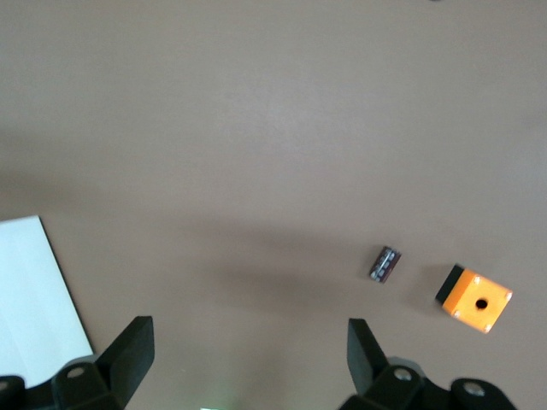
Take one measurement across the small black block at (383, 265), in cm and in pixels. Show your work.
Real span: about 6.2 cm
Opposite edges: (375, 279), (393, 249)
Span in the image = sqrt((393 - 375)^2 + (279 - 249)^2) = 35 px
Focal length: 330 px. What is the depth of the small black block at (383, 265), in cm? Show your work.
Depth = focal length * real span / span in the image = 330 * 6.2 / 35 = 58.5 cm
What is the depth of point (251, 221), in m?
0.594
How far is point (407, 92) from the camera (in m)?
0.552
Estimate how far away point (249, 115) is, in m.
0.568
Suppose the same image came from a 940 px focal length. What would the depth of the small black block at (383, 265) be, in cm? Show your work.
Depth = focal length * real span / span in the image = 940 * 6.2 / 35 = 166.5 cm
